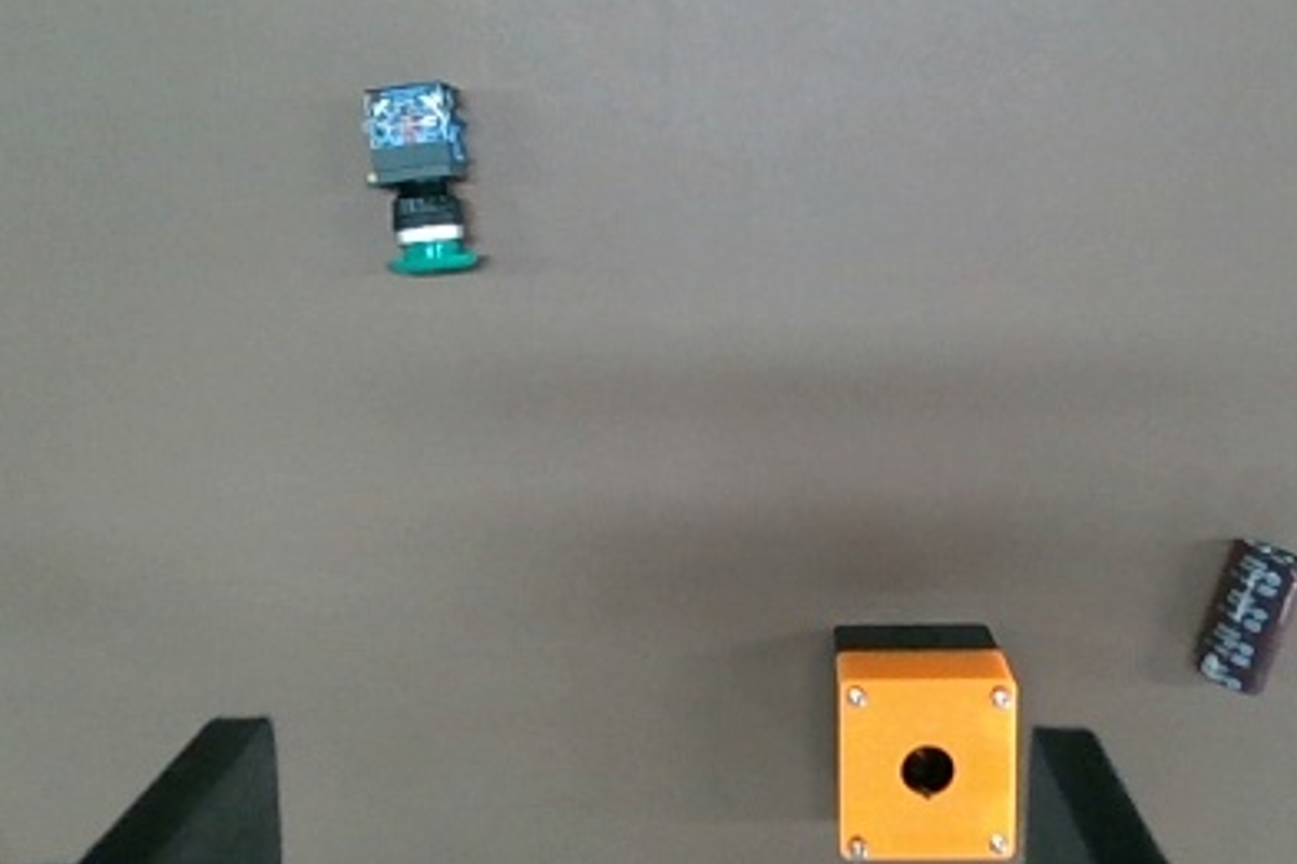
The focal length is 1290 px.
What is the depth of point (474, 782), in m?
0.59
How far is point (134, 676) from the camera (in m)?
0.59
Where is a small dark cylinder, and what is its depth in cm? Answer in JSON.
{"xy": [1252, 610], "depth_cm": 55.0}
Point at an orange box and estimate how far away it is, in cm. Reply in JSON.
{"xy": [924, 746], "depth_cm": 53.1}
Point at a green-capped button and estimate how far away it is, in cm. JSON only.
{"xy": [421, 183], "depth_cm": 53.8}
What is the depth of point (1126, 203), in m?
0.55
